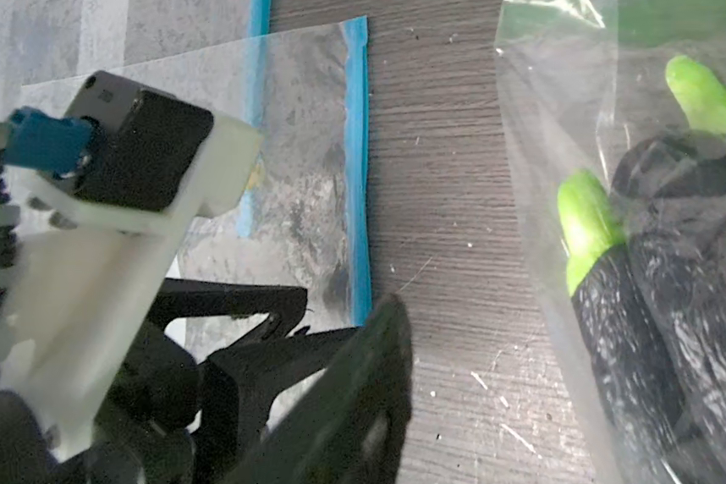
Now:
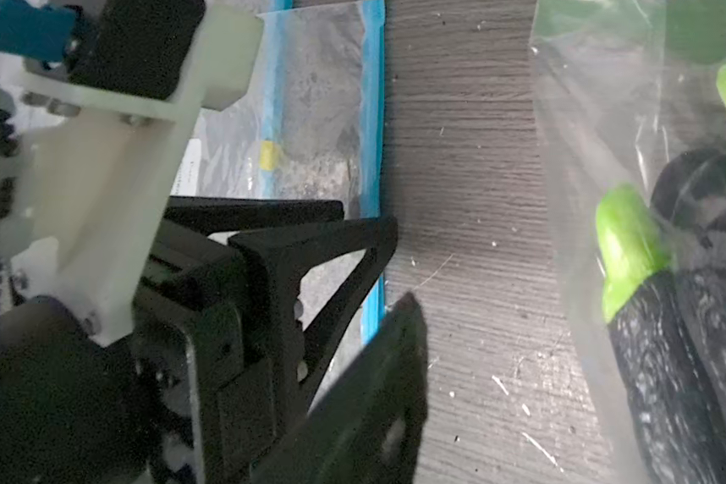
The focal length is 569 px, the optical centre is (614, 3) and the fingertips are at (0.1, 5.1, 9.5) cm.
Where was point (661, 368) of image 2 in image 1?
[619, 332]
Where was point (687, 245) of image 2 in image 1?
[636, 214]
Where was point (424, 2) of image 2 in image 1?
[398, 19]
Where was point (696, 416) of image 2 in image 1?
[653, 374]
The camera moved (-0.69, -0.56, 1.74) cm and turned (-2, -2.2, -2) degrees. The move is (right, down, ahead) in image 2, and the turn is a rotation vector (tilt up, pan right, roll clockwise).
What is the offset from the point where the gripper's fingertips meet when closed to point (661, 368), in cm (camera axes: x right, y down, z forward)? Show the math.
Match in image 1: (619, 332)
Lens distortion: small
Without the rotation = (619, 332) rotated by (2, 2.2, 2) degrees = (630, 307)
Parallax in y = 307 − 368 = -61 px
Pixels from centre = 307 − 3 = 304 px
Depth = (focal length × move down − pixels from centre × move ahead) / parallax = (569 × (-0.56) − 304 × 1.74) / (-61) = (-318.64 − 528.96) / (-61) = -847.6 / (-61) = 13.9 cm
Right of the camera ≈ 1.2 cm
Down from the camera ≈ 8.3 cm
Offset = (right, down, depth) − fingertips = (1.2, 8.3, 13.9) − (0.1, 5.1, 9.5) = (1.1, 3.2, 4.4) cm
Would closing now pinch that exact spot? no
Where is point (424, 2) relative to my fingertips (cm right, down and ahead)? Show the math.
Match in image 1: (398, 19)
Lens distortion: small, but non-square pixels can throw off triangulation
Estimated depth ≈ 26.5 cm
Right of the camera = (x − centre x) × depth / focal length = (424 − 614) × 26.5 / 569 = -8.8 cm
Down from the camera = (y − centre y) × depth / focal length = (2 − 3) × 26.5 / 569 = 0.0 cm
Offset = (right, down, depth) − fingertips = (-8.8, 0.0, 26.5) − (0.1, 5.1, 9.5) = (-8.9, -5.1, 17.0) cm
Would closing now pinch that exact spot? no
